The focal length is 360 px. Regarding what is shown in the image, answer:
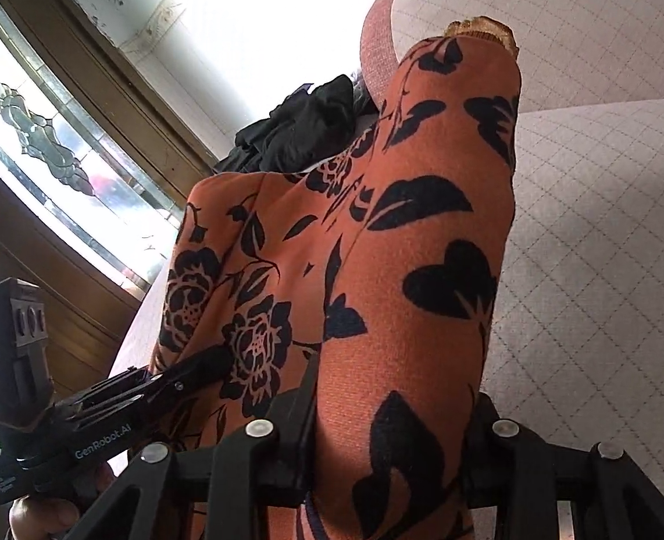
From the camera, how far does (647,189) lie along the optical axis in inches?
9.39

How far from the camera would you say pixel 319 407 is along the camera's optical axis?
0.08 meters

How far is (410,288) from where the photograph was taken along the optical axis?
3.27 inches

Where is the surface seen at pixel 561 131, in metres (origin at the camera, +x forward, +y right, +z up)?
(0.353, 0.278, 0.173)

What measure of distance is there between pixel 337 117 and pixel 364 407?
610mm

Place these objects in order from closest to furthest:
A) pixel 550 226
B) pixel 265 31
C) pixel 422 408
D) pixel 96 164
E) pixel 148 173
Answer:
pixel 422 408
pixel 550 226
pixel 265 31
pixel 96 164
pixel 148 173

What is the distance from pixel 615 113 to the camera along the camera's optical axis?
31.5 centimetres

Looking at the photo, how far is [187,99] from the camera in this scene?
1191 mm

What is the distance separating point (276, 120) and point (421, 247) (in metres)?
0.66

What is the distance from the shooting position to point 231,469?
0.07 metres

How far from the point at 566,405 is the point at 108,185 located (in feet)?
4.25

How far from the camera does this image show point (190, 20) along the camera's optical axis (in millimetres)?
880

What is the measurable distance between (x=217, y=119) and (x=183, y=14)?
46.2 cm

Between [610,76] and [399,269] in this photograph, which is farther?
[610,76]

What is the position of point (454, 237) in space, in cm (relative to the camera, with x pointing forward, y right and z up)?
(8.7, 3.1, 0.8)

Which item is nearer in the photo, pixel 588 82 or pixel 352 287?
pixel 352 287

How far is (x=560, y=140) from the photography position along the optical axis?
0.34 metres

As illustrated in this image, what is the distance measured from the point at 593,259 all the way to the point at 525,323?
8.5 centimetres

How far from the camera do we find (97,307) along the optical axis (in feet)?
3.23

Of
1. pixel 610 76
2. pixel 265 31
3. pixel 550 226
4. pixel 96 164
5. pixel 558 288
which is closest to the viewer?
pixel 558 288

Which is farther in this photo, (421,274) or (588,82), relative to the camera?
(588,82)

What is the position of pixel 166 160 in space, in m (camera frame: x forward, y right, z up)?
(1.177, -0.615, 0.392)

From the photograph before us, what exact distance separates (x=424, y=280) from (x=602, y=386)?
8.19 inches
